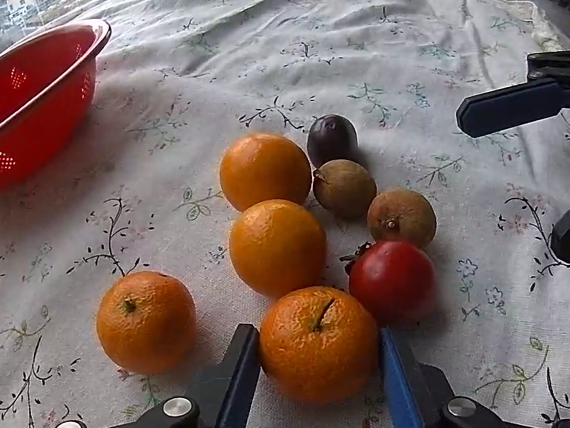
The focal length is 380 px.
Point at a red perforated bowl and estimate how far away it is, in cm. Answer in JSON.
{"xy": [13, 115], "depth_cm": 14.6}
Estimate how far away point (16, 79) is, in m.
0.24
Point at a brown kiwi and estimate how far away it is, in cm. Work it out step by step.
Location: (398, 214)
Edge pixels: (368, 210), (436, 222)
Size in pixels = sqrt((436 - 368)**2 + (222 - 210)**2) = 69 px
True size ~ 2.8 cm
Depth = focal length * true size / size in pixels = 380 * 2.8 / 69 = 15.4 cm
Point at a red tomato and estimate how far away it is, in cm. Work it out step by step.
Location: (391, 277)
Edge pixels: (348, 286), (434, 278)
Size in pixels = sqrt((434 - 348)**2 + (286 - 278)**2) = 86 px
True size ~ 3.1 cm
Depth = focal length * true size / size in pixels = 380 * 3.1 / 86 = 13.7 cm
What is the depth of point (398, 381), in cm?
9.3
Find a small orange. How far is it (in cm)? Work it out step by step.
Location: (317, 343)
Edge pixels: (260, 344), (377, 344)
Size in pixels = 377 - 260 = 117 px
True size ~ 3.6 cm
Depth = focal length * true size / size in pixels = 380 * 3.6 / 117 = 11.7 cm
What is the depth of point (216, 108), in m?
0.22
